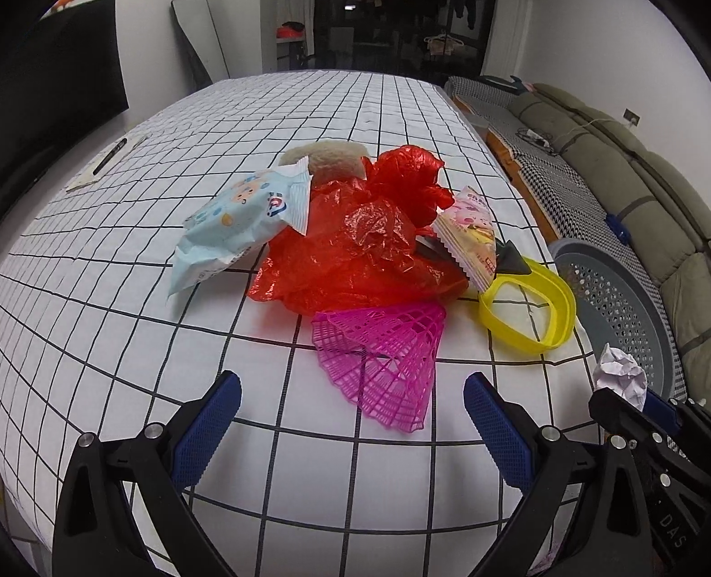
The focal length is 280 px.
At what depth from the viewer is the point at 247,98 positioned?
19.88 inches

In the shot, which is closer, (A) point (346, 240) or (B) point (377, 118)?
(A) point (346, 240)

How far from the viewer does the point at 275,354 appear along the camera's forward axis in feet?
0.477

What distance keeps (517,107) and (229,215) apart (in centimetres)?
288.4

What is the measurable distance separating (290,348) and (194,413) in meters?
0.077

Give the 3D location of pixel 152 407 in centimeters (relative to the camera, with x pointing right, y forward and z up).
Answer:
(-11.5, 11.6, -6.7)

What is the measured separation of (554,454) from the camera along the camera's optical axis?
0.174 feet

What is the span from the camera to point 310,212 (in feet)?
0.460

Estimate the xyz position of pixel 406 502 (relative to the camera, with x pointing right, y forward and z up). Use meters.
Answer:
(0.024, 0.101, -0.100)

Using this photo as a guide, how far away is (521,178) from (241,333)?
1.366 m

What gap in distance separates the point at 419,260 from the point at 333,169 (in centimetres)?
10.5

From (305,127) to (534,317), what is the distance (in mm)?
373

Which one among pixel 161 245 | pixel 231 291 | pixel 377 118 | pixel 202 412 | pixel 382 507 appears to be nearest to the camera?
pixel 202 412

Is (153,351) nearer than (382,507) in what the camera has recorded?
No

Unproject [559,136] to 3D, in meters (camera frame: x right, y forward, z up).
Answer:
(1.464, 1.368, 1.102)

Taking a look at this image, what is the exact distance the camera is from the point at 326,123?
1.200 ft

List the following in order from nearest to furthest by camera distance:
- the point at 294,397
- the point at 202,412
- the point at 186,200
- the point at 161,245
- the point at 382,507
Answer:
the point at 202,412 < the point at 382,507 < the point at 294,397 < the point at 161,245 < the point at 186,200

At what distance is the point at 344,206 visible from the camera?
129 mm

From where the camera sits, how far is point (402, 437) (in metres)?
0.122

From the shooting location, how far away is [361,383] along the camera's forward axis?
139 mm

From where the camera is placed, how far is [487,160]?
1.085 ft

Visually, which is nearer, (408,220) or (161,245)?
(408,220)

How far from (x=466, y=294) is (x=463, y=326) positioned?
26mm
